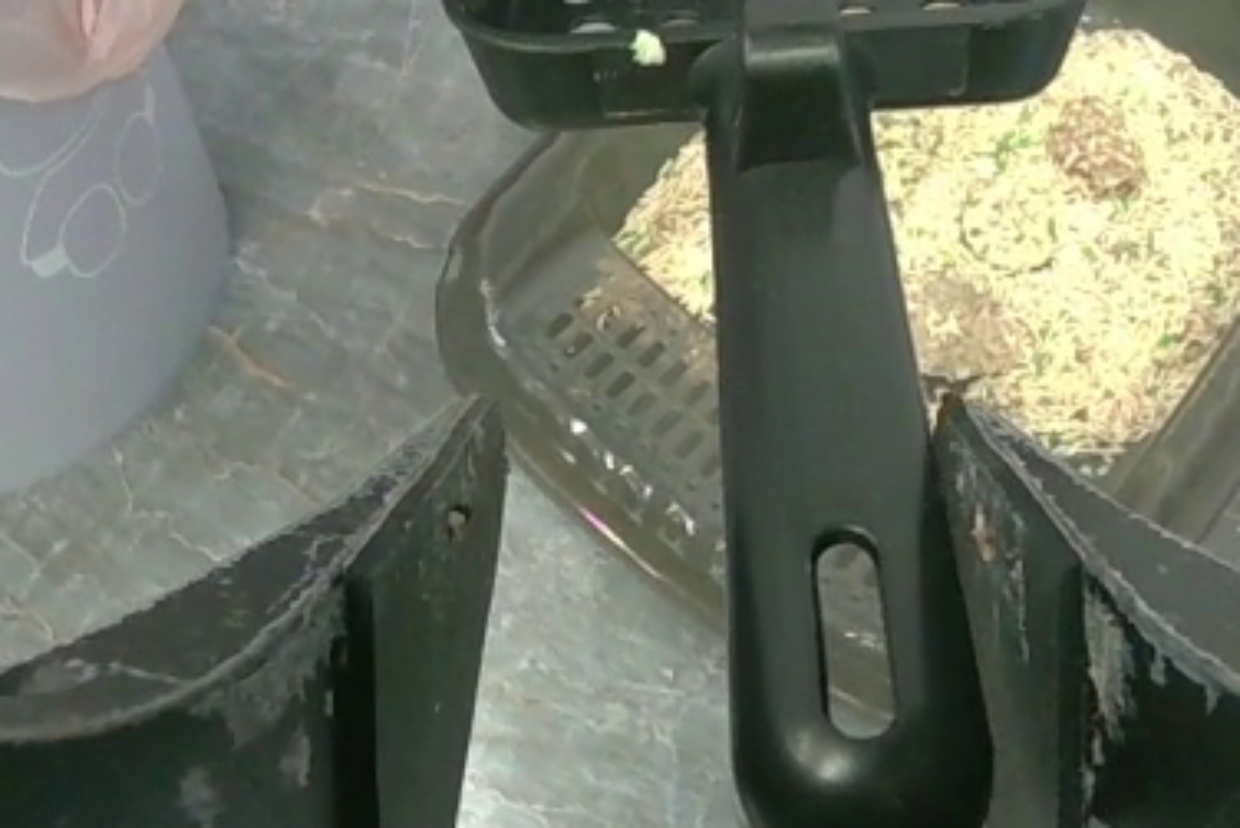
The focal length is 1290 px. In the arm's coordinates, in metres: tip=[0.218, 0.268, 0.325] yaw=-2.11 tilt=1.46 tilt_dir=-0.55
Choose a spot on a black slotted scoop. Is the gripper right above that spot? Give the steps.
Black slotted scoop: at (839, 433)
Going straight down, the gripper lands at: (714, 430)
Error right in the picture ≈ 0.013 m
Error up in the picture ≈ -0.005 m
Picture right, in the arm's axes = (cos(yaw), sin(yaw)) = (cos(-2.11), sin(-2.11)) = (-0.513, -0.858)
Picture up, in the arm's axes = (-sin(yaw), cos(yaw)) = (0.858, -0.513)
Move = error right · picture right + error up · picture up = 0.013 · (-0.513, -0.858) + (-0.005) · (0.858, -0.513) = (-0.011, -0.009) m
New position = tip + move = (0.218, 0.268) + (-0.011, -0.009) = (0.207, 0.259) m
Distance to move = √((-0.011)² + (-0.009)²) = 0.014 m
Lined up (within 0.02 m)? 0.014 < 0.02, so yes
